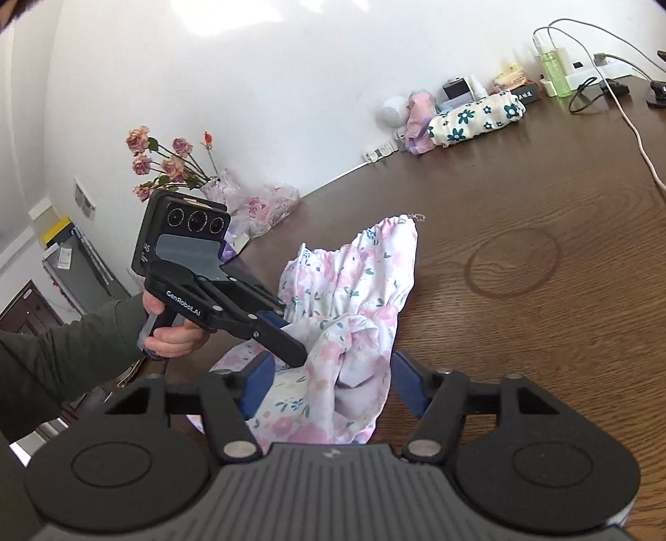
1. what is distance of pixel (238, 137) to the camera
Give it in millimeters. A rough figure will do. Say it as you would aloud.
Nine hundred sixty-eight millimetres
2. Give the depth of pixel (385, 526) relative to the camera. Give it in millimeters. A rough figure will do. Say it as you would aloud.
Thirty-five millimetres
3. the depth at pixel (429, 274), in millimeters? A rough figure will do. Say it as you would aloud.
Two hundred fifty-one millimetres
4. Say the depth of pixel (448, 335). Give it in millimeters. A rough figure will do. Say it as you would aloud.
One hundred eighty-seven millimetres
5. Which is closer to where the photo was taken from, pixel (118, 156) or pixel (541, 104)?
Pixel (541, 104)
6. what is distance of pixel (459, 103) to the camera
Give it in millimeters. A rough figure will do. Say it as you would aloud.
Five hundred sixty-one millimetres
